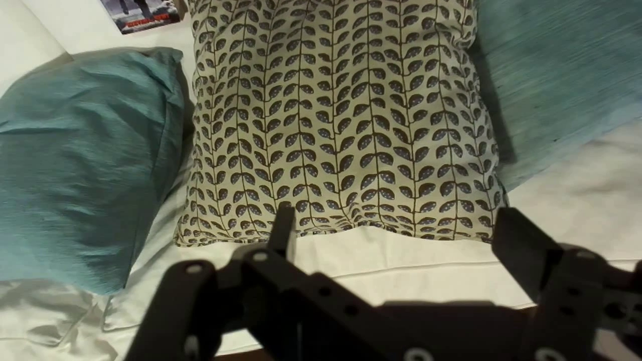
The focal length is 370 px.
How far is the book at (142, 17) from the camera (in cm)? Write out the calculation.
Real span ≈ 10.8 cm
Edges: (111, 17), (179, 17)
Apparent span = 179 - 111 = 68 px
Depth = focal length × real span / apparent span = 370 × 10.8 / 68 = 58.8 cm
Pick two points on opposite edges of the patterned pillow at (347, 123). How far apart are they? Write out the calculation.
Real span ≈ 38.4 cm
Edges: (194, 123), (490, 123)
Apparent span = 490 - 194 = 296 px
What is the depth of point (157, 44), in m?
0.630
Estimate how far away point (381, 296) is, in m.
0.606
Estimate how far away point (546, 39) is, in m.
0.494
